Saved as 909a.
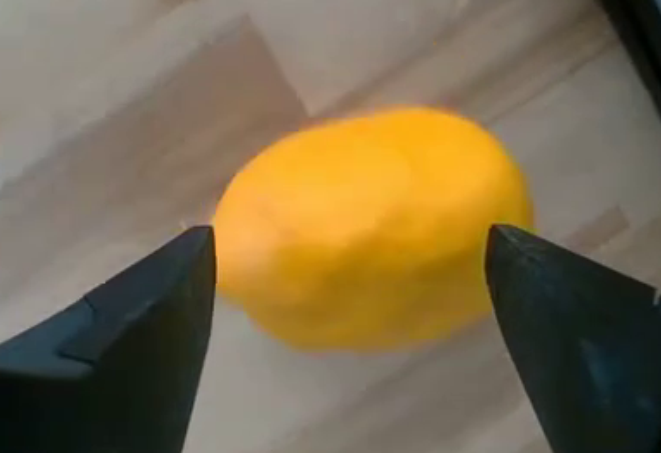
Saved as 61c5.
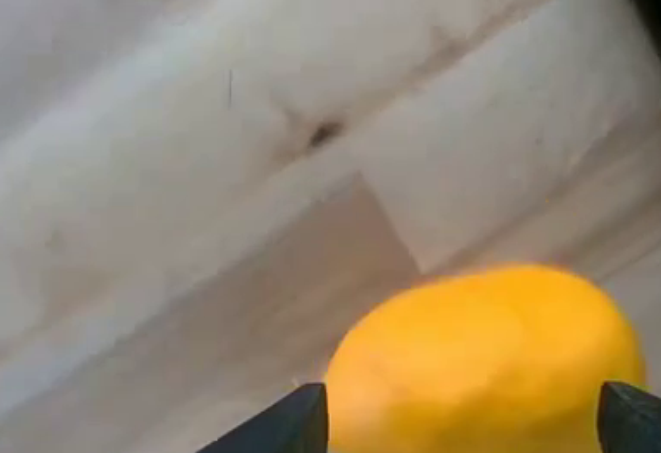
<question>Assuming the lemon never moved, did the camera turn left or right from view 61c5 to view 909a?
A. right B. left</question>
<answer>A</answer>
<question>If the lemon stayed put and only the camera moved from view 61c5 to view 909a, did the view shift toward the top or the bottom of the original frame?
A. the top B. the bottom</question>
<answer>B</answer>
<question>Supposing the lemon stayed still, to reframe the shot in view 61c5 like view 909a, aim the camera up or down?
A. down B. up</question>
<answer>A</answer>
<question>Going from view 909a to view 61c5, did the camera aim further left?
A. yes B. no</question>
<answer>A</answer>
